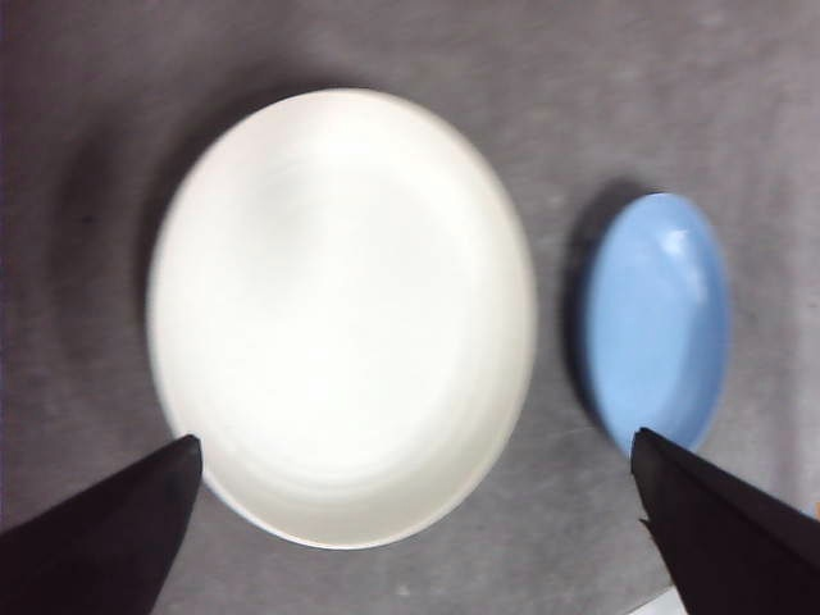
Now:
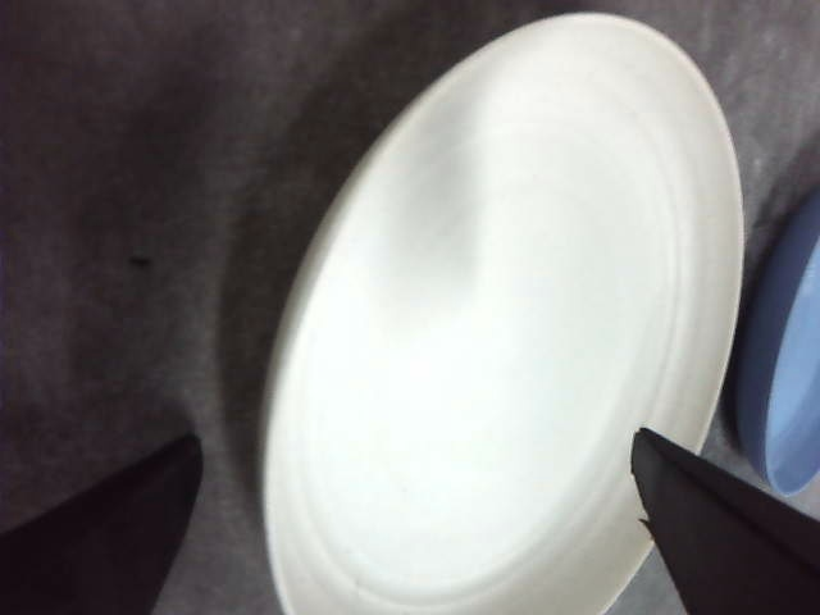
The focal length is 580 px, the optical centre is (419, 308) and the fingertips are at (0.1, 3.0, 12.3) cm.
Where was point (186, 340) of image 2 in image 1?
[113, 265]
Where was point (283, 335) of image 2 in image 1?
[155, 252]
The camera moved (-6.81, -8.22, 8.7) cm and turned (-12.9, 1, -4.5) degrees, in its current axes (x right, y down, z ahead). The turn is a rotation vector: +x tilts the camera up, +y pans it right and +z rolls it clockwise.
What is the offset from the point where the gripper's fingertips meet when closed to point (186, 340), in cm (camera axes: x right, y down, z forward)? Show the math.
Match in image 1: (113, 265)
Lens distortion: small
With the camera's turn undone = (113, 265) rotated by (12.9, -1, 4.5) degrees = (94, 102)
Parallax in y = 102 − 340 = -238 px
Pixels from centre = 102 − 308 = -206 px
Depth = (focal length × move down − pixels from centre × move ahead) / parallax = (580 × (-8.22) − (-206) × 8.7) / (-238) = (-4767.6 − (-1792.2)) / (-238) = -2975.4 / (-238) = 12.5 cm
Right of the camera = (x − centre x) × depth / focal length = (186 − 419) × 12.5 / 580 = -5.0 cm
Down from the camera = (y − centre y) × depth / focal length = (340 − 308) × 12.5 / 580 = 0.7 cm
From the fingertips = (right, down, depth) − fingertips = (-5.0, 0.7, 12.5) − (0.1, 3.0, 12.3) = (-5.1, -2.3, 0.2) cm
Between the fingers? no
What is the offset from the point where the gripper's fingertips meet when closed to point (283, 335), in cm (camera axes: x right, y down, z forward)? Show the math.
Match in image 1: (155, 252)
Lens distortion: small
With the camera's turn undone = (155, 252) rotated by (12.9, -1, 4.5) degrees = (139, 91)
Parallax in y = 91 − 335 = -244 px
Pixels from centre = 91 − 308 = -217 px
Depth = (focal length × move down − pixels from centre × move ahead) / parallax = (580 × (-8.22) − (-217) × 8.7) / (-244) = (-4767.6 − (-1887.9)) / (-244) = -2879.7 / (-244) = 11.8 cm
Right of the camera = (x − centre x) × depth / focal length = (283 − 419) × 11.8 / 580 = -2.8 cm
Down from the camera = (y − centre y) × depth / focal length = (335 − 308) × 11.8 / 580 = 0.5 cm
From the fingertips = (right, down, depth) − fingertips = (-2.8, 0.5, 11.8) − (0.1, 3.0, 12.3) = (-2.9, -2.5, -0.5) cm
Between the fingers? no
